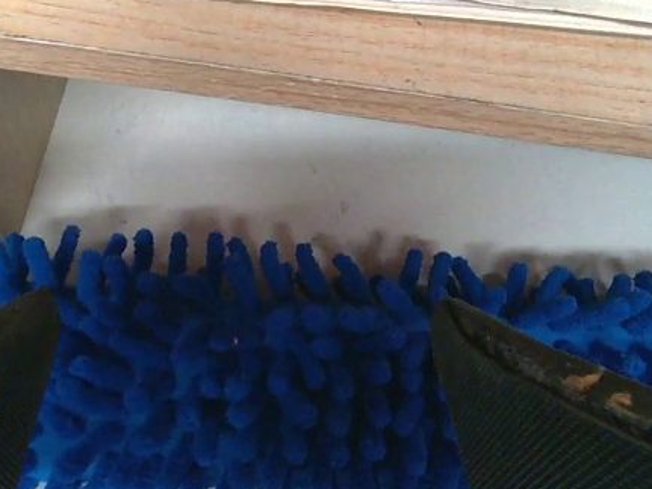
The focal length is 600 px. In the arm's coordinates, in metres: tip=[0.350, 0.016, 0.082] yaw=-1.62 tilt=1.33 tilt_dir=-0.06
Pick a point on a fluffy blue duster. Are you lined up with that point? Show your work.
Fluffy blue duster: at (241, 379)
Spot straight below the gripper: (239, 343)
Gap right in the picture: about 0.001 m
Gap up in the picture: about -0.011 m
Picture right, in the arm's axes = (cos(yaw), sin(yaw)) = (cos(-1.62), sin(-1.62)) = (-0.049, -0.999)
Picture up, in the arm's axes = (-sin(yaw), cos(yaw)) = (0.999, -0.049)
Move = gap right * picture right + gap up * picture up = 0.001 * (-0.049, -0.999) + (-0.011) * (0.999, -0.049) = (-0.011, 0.000) m
Goal = tip + move = (0.350, 0.016) + (-0.011, 0.000) = (0.339, 0.016) m
Distance to move = sqrt((-0.011)^2 + 0.000^2) = 0.011 m
Lined up (within 0.02 m)? 0.011 < 0.02, so yes
